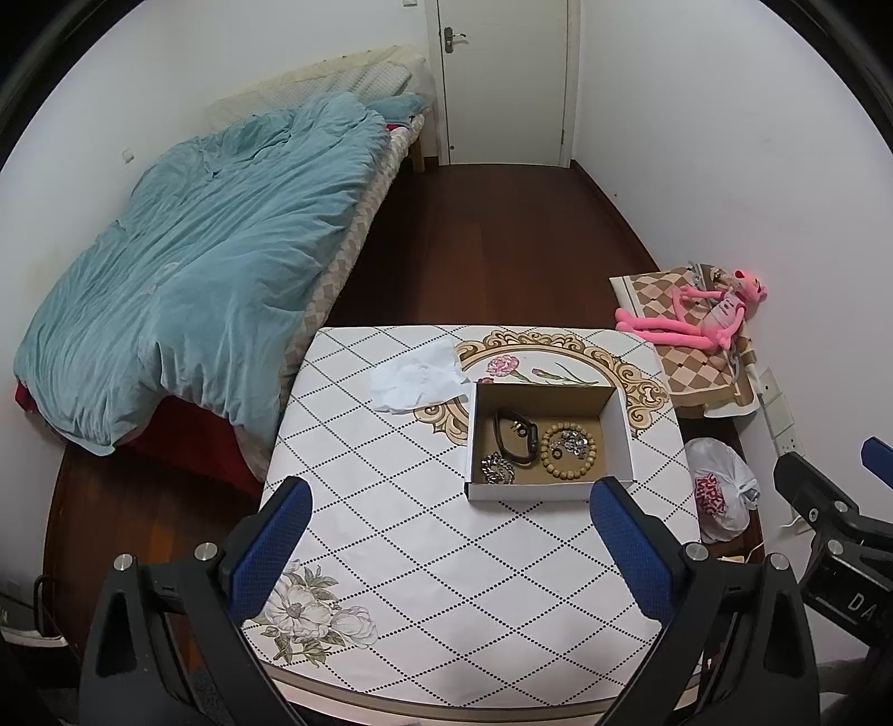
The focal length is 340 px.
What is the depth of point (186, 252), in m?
0.61
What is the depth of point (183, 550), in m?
0.71
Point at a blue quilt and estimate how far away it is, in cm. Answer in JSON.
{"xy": [196, 268], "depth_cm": 41.3}
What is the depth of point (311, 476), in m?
0.40
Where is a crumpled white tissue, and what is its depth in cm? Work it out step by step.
Location: (416, 377)
Edges: (370, 391), (461, 365)
Size in the image = √((461 − 370)² + (391 − 365)²) = 95 px
True size ≈ 13.3 cm
Distance = focal length × true size ÷ size in the image = 340 × 13.3 ÷ 95 = 47.6 cm
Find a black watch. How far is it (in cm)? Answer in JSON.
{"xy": [517, 442], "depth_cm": 41.7}
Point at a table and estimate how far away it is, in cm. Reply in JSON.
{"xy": [391, 559], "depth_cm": 34.3}
